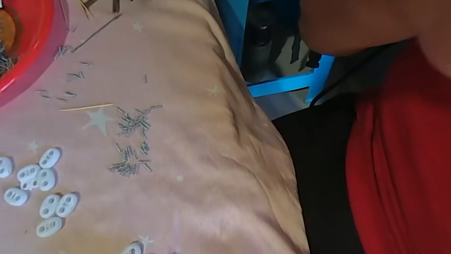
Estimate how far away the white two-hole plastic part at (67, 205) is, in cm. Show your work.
Edge pixels: (73, 192), (61, 217)
Real span ≈ 2.6 cm
Apparent span = √((73 − 61)² + (217 − 192)²) = 28 px
Focal length ≈ 260 px
Distance = focal length × real span / apparent span = 260 × 2.6 / 28 = 24.1 cm
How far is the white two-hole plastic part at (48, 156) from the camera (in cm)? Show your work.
Edge pixels: (58, 148), (42, 168)
Real span ≈ 2.7 cm
Apparent span = √((58 − 42)² + (168 − 148)²) = 26 px
Distance = focal length × real span / apparent span = 260 × 2.7 / 26 = 27.0 cm
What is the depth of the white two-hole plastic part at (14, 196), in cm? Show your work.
Edge pixels: (3, 196), (28, 196)
Real span ≈ 2.4 cm
Apparent span = 28 − 3 = 25 px
Distance = focal length × real span / apparent span = 260 × 2.4 / 25 = 25.0 cm
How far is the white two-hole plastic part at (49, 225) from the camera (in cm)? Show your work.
Edge pixels: (35, 231), (63, 222)
Real span ≈ 2.7 cm
Apparent span = √((63 − 35)² + (231 − 222)²) = 29 px
Distance = focal length × real span / apparent span = 260 × 2.7 / 29 = 24.2 cm
